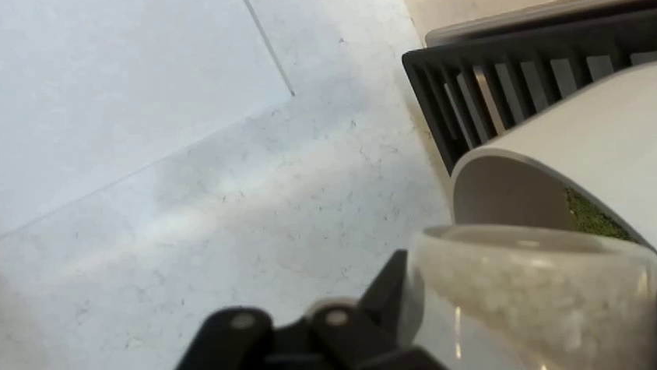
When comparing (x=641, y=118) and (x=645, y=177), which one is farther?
(x=641, y=118)

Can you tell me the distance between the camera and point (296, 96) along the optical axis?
0.634 m

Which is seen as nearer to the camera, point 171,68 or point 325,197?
point 171,68

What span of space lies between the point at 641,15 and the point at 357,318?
0.239m

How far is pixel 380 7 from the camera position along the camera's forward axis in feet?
2.102

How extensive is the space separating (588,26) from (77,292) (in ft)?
1.771

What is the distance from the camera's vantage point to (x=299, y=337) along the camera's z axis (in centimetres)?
12.1

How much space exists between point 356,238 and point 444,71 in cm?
24.6

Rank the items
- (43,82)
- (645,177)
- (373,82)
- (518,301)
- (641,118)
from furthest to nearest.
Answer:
1. (373,82)
2. (43,82)
3. (641,118)
4. (645,177)
5. (518,301)

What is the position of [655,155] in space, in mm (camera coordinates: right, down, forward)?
(113, -10, 187)

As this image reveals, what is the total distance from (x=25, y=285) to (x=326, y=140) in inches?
13.21

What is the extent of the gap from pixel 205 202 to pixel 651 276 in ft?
1.763

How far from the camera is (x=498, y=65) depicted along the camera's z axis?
42.9 centimetres

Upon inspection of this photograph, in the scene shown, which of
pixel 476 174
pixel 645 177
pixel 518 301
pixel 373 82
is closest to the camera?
pixel 518 301

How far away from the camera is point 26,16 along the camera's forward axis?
0.569m

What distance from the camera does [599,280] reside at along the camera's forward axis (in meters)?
0.131

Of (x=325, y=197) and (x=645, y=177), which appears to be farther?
(x=325, y=197)

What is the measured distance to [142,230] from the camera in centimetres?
61.8

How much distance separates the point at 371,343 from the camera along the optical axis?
0.351ft

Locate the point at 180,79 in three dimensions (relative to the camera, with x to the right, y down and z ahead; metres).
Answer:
(-0.147, -0.106, 0.605)

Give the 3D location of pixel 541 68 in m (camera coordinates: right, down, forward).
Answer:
(0.140, -0.077, 0.366)

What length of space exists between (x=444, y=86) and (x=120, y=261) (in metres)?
0.377

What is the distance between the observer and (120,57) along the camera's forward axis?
0.591m
